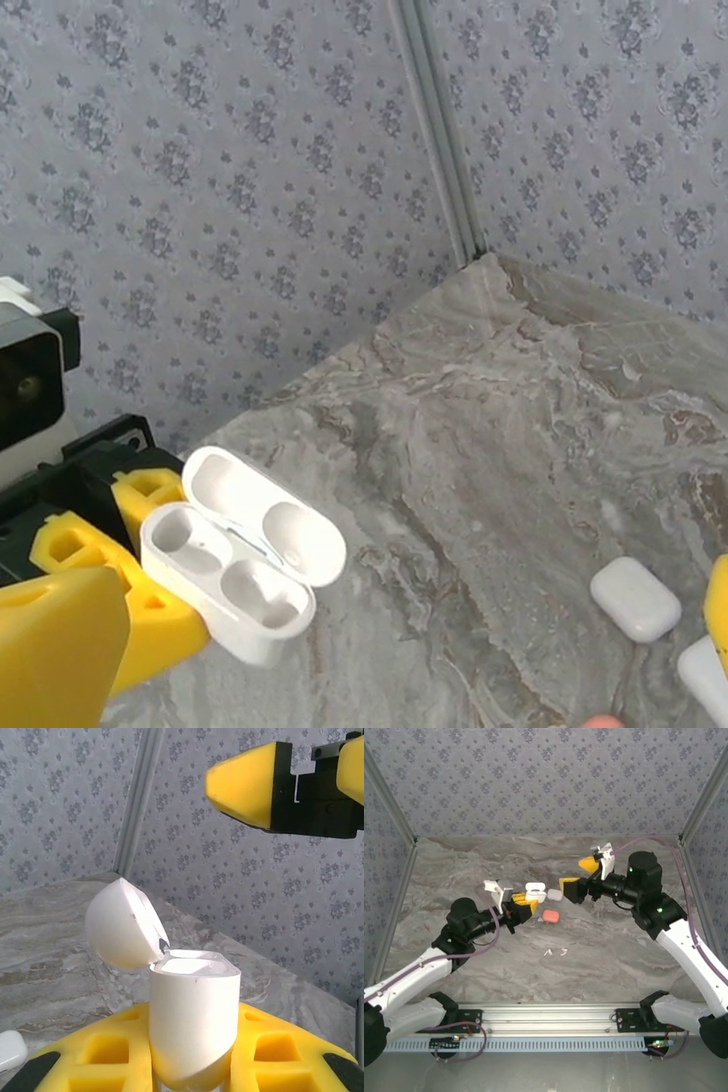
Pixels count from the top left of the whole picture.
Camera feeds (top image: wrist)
need to line up on the closed white case at <636, 598>, how much each way
I need it in centimeters. Answer: right 15.6 cm, down 25.7 cm
Moving forward 10 cm along where it's aimed, does the hand stay short of the closed white case at <636, 598>? (yes/no) Answer: yes
